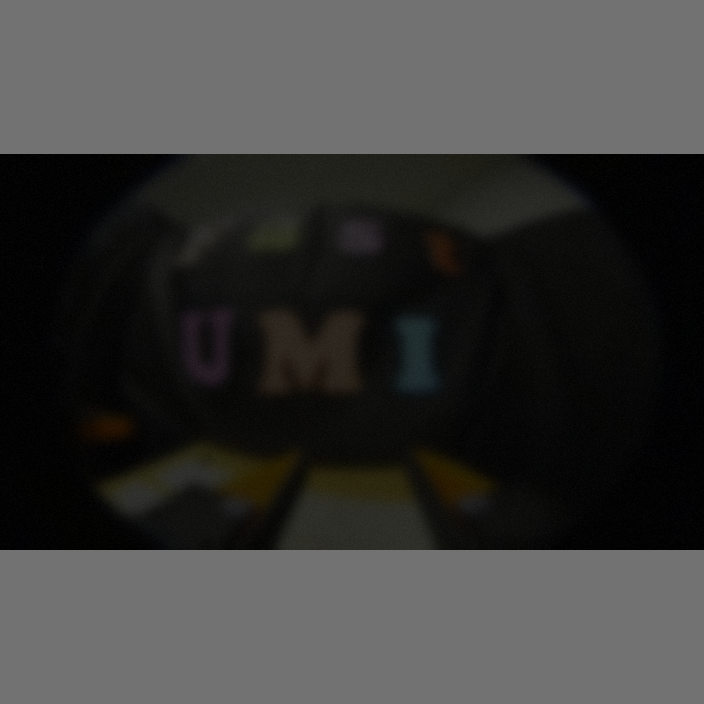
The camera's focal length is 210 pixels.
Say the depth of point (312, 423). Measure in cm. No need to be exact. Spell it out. sixty-five centimetres
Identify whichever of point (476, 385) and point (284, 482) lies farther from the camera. point (476, 385)
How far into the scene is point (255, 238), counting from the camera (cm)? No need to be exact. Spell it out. seventy centimetres
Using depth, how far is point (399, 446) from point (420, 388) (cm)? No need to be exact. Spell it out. twenty-five centimetres
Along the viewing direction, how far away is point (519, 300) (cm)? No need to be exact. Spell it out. seventy-one centimetres
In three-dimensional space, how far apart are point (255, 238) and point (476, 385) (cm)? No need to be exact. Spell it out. one hundred eighteen centimetres
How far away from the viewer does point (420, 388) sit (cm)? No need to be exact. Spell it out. sixty-nine centimetres
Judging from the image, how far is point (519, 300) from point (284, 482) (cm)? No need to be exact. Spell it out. one hundred ten centimetres
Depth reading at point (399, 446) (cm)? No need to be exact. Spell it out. sixty-six centimetres
